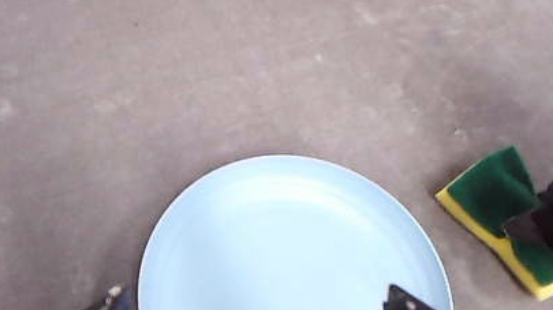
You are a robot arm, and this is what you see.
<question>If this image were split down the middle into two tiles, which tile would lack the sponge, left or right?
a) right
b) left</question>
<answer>b) left</answer>
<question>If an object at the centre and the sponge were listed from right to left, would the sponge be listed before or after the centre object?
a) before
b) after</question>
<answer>a) before</answer>
